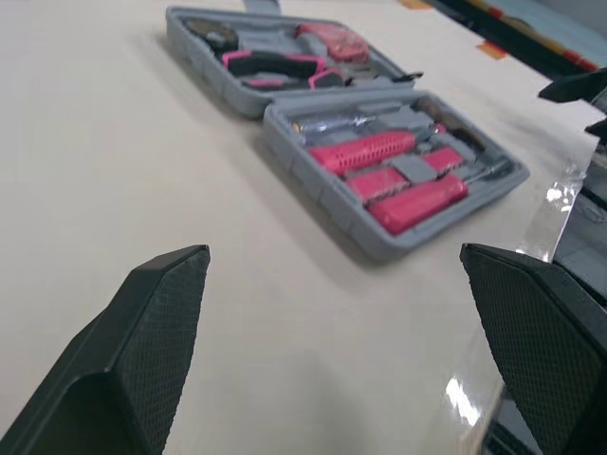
How far apart are the spot at column 312, row 281 and the spot at column 511, row 369 in real space, point to point? Answer: 4.0 in
Give me the direct distance from the spot at column 582, row 324 to the spot at column 528, row 133. Answer: 17.4 in
What's the spatial distance between the spot at column 334, row 123 and the spot at column 416, row 222? Answer: 3.6 in
in the picture how much farther away the spot at column 377, row 361 is than the spot at column 511, row 369 Answer: 3.1 in
Seen from the camera, which is farther off, the spot at column 416, row 222 or the spot at column 528, row 133? Answer: the spot at column 528, row 133
The spot at column 334, row 123 — depth? Answer: 9.9 in
The spot at column 312, row 281 vs the spot at column 582, row 324: is the first one nearer the camera? Answer yes or no. Answer: no
